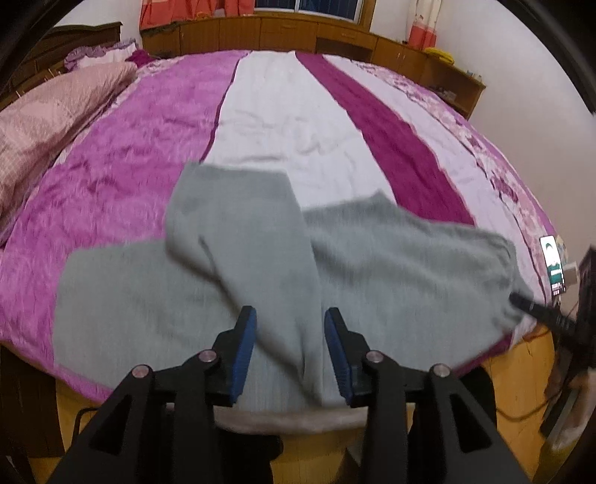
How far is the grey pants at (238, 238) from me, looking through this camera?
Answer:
21.7cm.
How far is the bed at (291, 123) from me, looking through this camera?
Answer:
38.7cm.
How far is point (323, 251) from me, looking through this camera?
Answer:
22.1cm.
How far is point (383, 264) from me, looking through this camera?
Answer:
22.2cm.
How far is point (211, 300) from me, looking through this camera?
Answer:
18.6cm.
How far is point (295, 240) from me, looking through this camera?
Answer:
22.2cm.
